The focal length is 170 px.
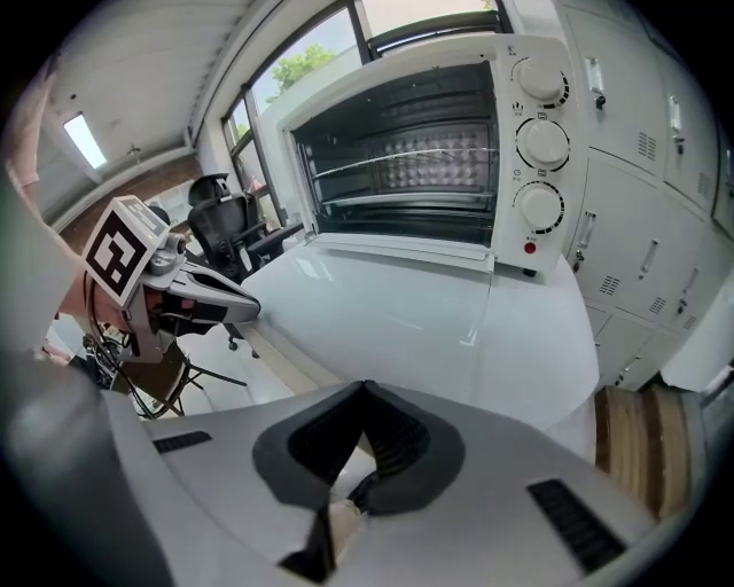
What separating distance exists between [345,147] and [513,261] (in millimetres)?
404

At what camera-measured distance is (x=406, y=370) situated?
0.13 metres

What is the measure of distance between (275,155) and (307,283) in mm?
2284

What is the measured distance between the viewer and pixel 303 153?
0.847ft

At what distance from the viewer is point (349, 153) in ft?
1.10

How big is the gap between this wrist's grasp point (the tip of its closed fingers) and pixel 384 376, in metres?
0.04

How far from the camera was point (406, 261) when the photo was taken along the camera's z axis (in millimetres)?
268

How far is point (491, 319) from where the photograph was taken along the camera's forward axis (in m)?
0.15

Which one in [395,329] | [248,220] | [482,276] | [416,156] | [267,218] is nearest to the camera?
[395,329]

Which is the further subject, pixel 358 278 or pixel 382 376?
pixel 358 278

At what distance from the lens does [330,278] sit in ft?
0.89

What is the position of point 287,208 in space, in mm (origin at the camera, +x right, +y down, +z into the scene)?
(-1040, -1169, 2029)

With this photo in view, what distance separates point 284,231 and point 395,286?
1.766 ft

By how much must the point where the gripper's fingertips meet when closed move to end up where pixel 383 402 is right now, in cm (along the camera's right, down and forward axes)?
(1.6, 0.4, -2.3)

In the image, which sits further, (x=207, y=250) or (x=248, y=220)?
(x=248, y=220)

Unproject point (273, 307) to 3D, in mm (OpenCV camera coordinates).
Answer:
(-135, 17, 235)

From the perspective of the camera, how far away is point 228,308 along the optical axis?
0.15 m

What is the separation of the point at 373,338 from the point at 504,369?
4.59 inches

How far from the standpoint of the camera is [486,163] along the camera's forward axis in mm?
268

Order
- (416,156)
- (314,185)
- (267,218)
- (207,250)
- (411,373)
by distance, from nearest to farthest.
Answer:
1. (411,373)
2. (314,185)
3. (416,156)
4. (207,250)
5. (267,218)

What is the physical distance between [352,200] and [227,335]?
1.59 meters

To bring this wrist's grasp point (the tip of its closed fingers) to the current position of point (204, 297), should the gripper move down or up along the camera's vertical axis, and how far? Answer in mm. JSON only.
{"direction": "up", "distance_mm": 52}

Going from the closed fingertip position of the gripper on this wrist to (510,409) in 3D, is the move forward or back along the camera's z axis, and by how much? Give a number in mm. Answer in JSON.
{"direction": "back", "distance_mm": 21}

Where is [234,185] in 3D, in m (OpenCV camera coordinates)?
(-2.100, -1.781, 2.086)

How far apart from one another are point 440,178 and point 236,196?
1.23m

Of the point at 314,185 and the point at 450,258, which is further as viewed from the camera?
the point at 314,185

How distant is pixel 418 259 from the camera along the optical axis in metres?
0.27
